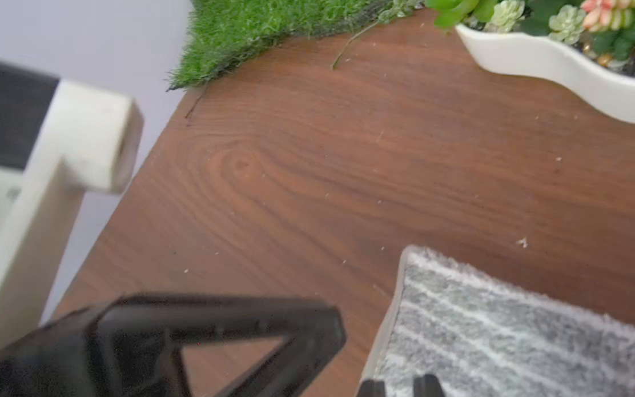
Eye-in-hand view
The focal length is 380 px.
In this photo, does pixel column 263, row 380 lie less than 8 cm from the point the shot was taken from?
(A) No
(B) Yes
(A) No
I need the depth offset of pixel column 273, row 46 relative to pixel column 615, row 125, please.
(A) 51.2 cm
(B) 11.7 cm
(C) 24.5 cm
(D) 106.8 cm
(C) 24.5 cm
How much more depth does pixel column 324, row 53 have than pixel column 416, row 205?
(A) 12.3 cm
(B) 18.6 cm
(A) 12.3 cm
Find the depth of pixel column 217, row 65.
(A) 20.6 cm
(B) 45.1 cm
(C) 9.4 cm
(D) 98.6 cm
(B) 45.1 cm
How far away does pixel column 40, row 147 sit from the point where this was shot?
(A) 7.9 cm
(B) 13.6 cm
(B) 13.6 cm
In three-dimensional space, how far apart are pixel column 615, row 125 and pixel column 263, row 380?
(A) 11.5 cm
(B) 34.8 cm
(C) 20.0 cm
(C) 20.0 cm
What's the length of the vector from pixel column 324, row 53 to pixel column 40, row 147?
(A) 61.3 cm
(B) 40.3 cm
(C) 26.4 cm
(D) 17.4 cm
(C) 26.4 cm
